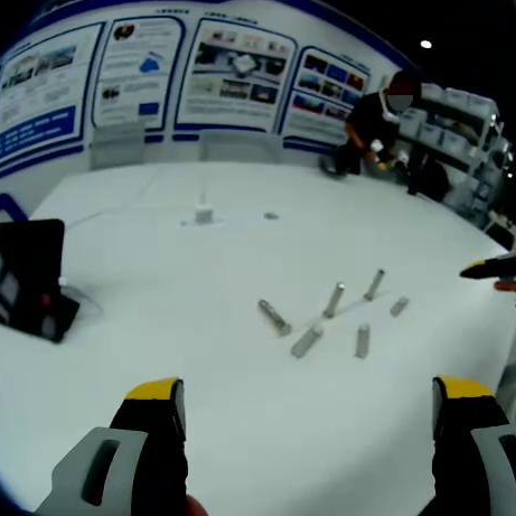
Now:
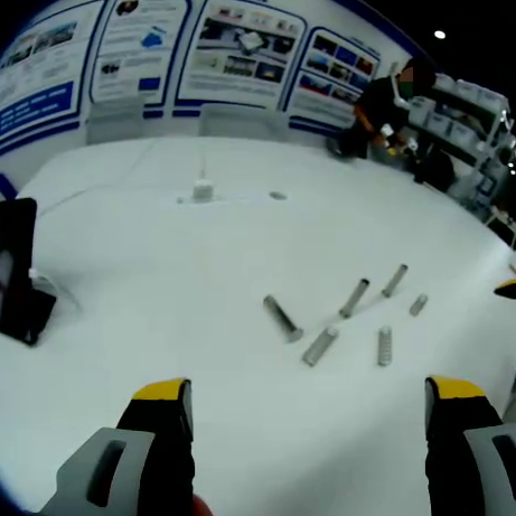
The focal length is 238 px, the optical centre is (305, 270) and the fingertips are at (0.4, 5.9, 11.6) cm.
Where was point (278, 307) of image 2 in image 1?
[269, 309]
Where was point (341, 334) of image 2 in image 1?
[326, 331]
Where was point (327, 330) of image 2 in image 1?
[313, 328]
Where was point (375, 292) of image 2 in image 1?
[356, 296]
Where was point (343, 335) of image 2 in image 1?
[327, 332]
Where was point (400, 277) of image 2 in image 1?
[378, 281]
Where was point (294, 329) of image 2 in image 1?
[284, 325]
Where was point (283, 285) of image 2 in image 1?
[275, 291]
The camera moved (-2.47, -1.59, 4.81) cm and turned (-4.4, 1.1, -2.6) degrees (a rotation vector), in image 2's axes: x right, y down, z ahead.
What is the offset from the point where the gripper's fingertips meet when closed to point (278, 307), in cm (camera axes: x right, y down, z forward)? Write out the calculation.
Match in image 1: (269, 309)
Lens distortion: small
With the camera's turn undone = (269, 309) rotated by (4.4, -1.1, 2.6) degrees = (263, 289)
Shift in y = 289 - 307 = -18 px
Pixels from centre = 289 - 270 = 19 px
Depth = (focal length * move down - pixels from centre * move ahead) / shift = (238 * (-1.59) - 19 * 4.81) / (-18) = (-378.42 - 91.39) / (-18) = -469.81 / (-18) = 26.1 cm
Right of the camera = (x - centre x) * depth / focal length = (278 - 305) * 26.1 / 238 = -3.0 cm
Down from the camera = (y - centre y) * depth / focal length = (307 - 270) * 26.1 / 238 = 4.1 cm
From the fingertips = (right, down, depth) - fingertips = (-3.0, 4.1, 26.1) - (0.4, 5.9, 11.6) = (-3.4, -1.8, 14.5) cm
Between the fingers? no
